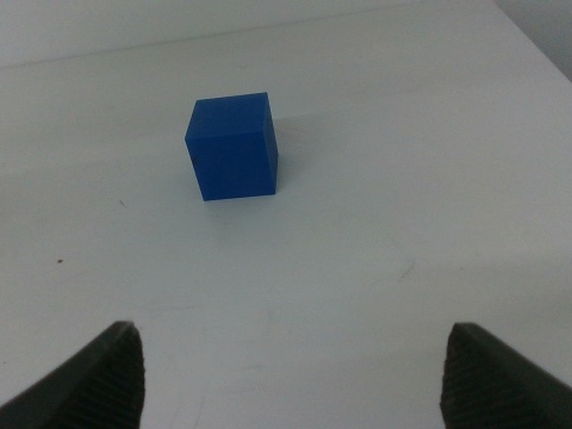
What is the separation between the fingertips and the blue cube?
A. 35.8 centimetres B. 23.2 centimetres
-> B
